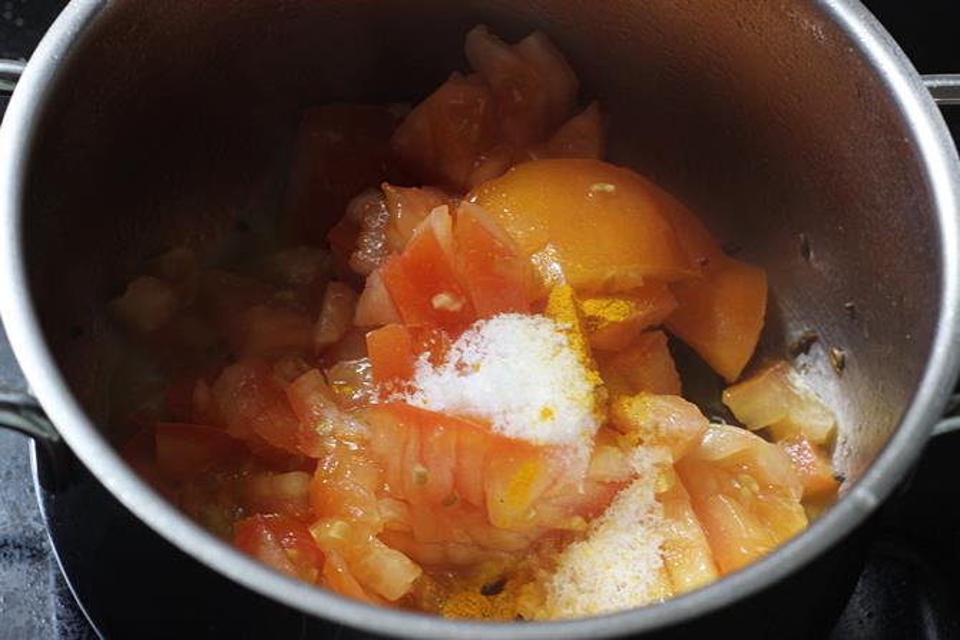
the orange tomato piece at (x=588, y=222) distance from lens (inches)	14.7
